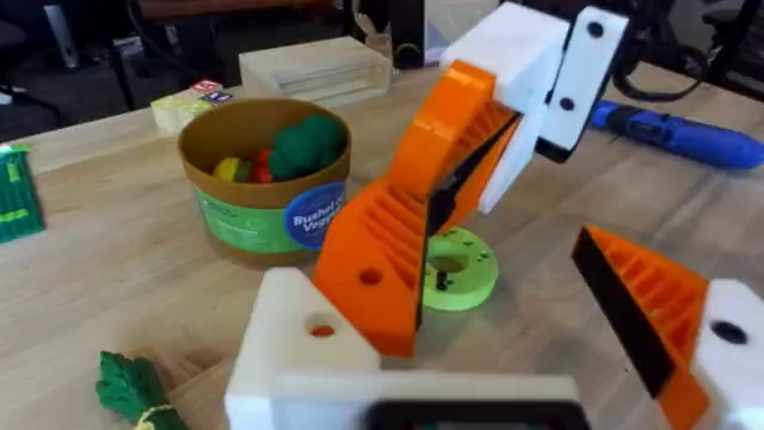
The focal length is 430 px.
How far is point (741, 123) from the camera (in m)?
0.668
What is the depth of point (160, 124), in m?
0.555
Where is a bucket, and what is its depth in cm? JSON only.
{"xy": [266, 219], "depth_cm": 33.6}
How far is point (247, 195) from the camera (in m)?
0.321
